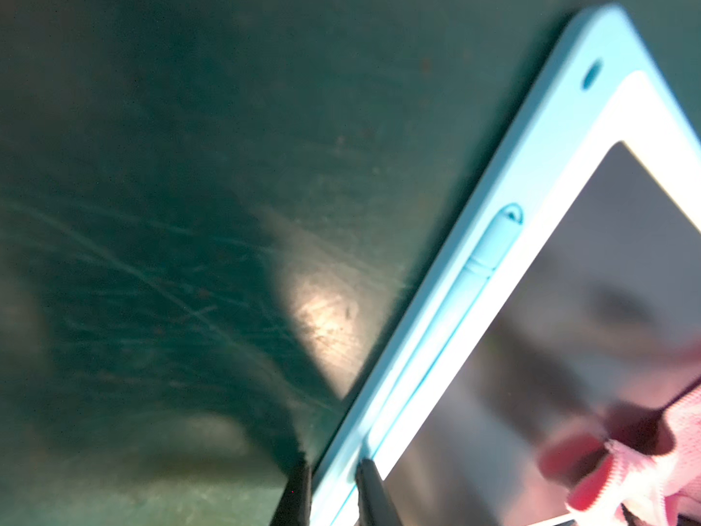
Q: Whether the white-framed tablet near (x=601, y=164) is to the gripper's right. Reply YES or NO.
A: YES
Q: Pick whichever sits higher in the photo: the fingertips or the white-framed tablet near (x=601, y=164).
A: The white-framed tablet near (x=601, y=164) is higher in the photo.
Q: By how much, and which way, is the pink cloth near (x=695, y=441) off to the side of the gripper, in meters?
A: 0.235 m to the right, approximately.
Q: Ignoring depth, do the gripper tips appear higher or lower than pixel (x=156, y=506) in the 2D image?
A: The gripper tips are higher in the 2D image.
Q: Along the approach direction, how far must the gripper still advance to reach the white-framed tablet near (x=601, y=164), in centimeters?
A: The white-framed tablet near (x=601, y=164): 1.2 cm.
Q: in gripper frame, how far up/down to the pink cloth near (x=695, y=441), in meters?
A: The gripper should go 0.108 m down.
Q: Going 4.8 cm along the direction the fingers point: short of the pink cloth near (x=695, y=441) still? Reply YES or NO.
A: YES
